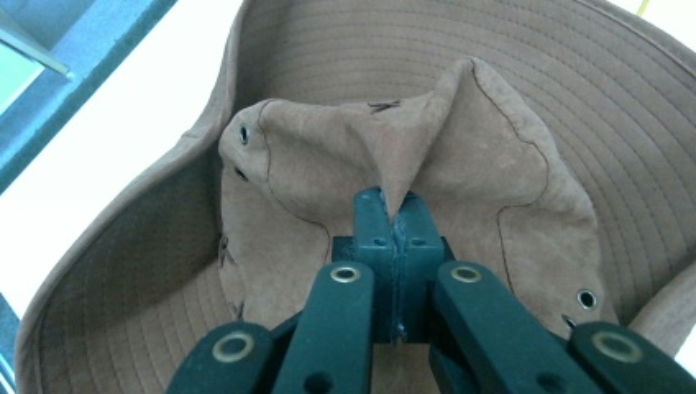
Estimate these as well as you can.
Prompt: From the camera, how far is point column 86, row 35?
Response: 1.217 m or so.

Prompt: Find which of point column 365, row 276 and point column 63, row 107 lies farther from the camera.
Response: Point column 63, row 107 lies farther out.

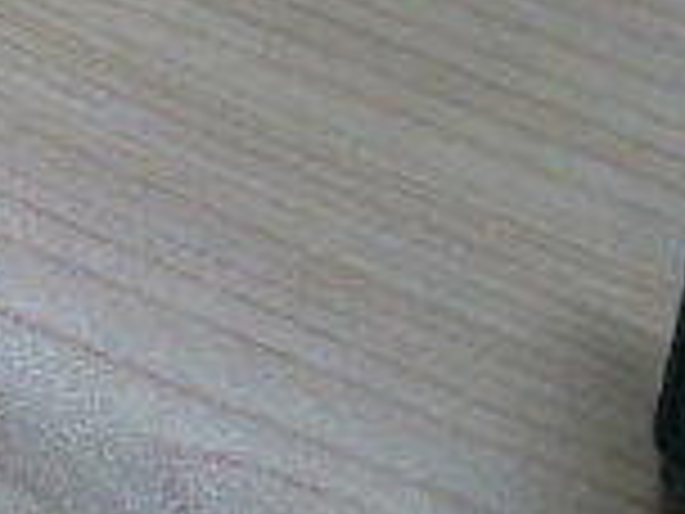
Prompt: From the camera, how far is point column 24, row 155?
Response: 0.127 m or so.

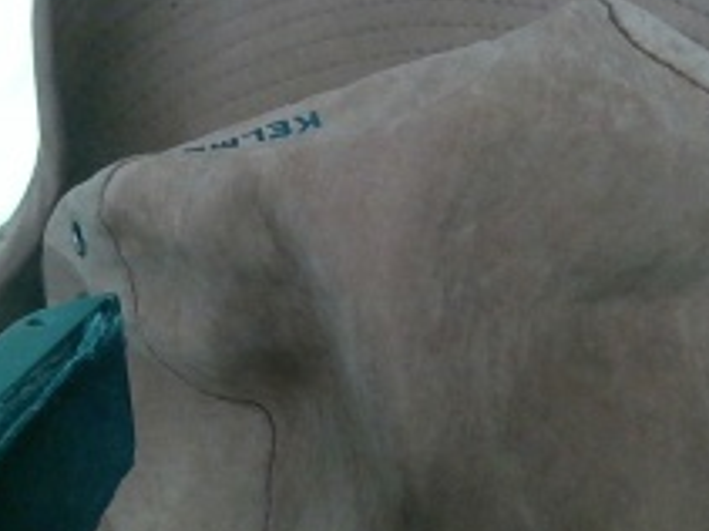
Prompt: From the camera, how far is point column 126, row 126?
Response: 0.202 m or so.

